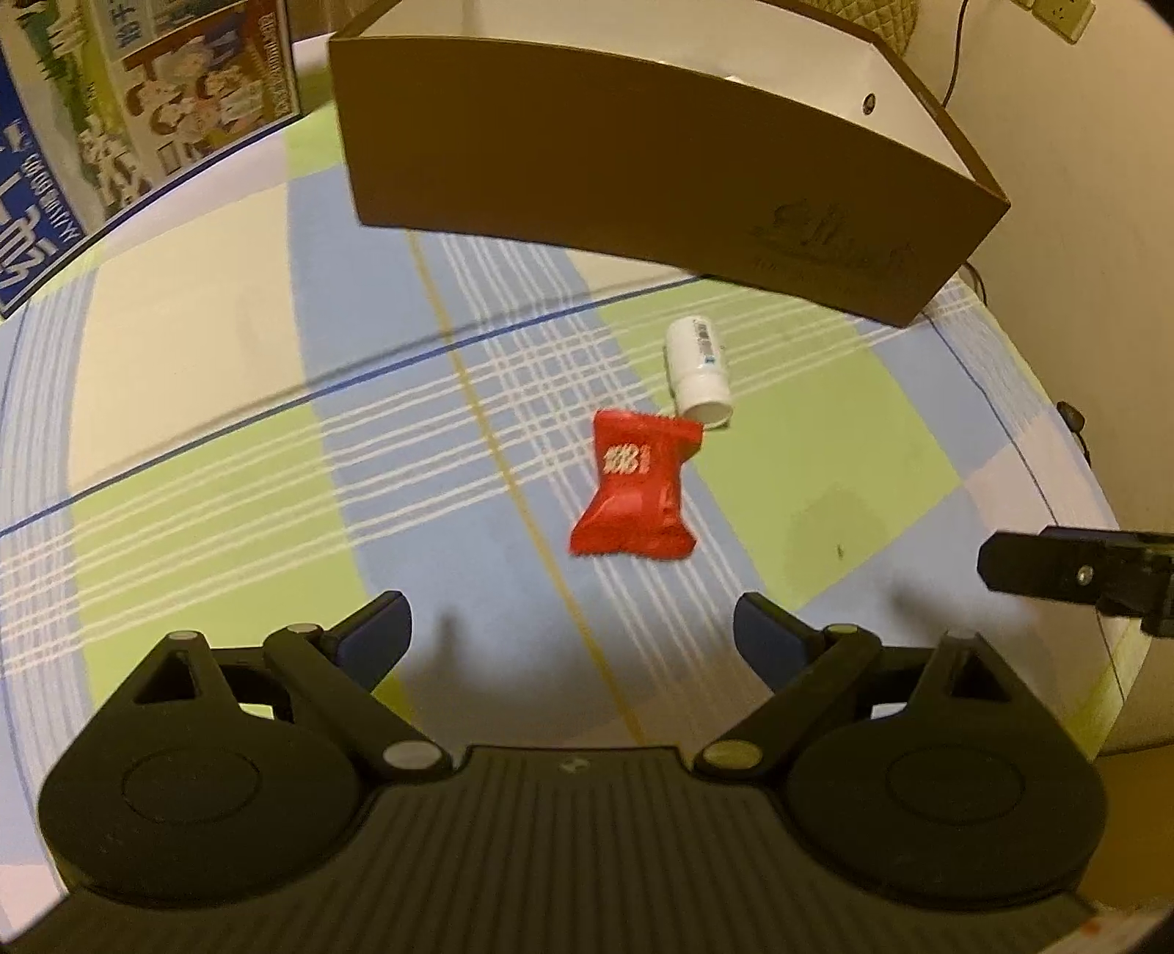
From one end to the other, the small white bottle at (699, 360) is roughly 0.053 m.
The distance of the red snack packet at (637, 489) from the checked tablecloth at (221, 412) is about 0.195 m.
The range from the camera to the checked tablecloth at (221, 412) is 0.219 m.
